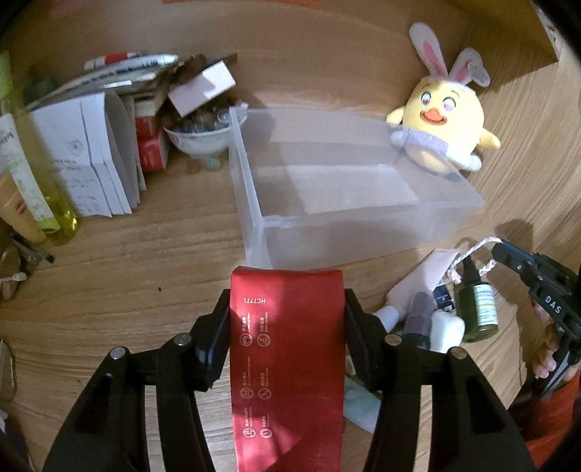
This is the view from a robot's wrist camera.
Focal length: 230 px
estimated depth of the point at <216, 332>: 7.9 cm
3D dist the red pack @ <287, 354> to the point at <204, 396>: 9.0 cm
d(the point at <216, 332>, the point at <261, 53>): 33.8 cm
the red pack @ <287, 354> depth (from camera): 8.7 cm
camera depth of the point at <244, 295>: 9.7 cm
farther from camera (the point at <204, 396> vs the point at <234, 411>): the point at <204, 396>
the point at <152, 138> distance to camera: 20.3 cm
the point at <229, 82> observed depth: 21.4 cm
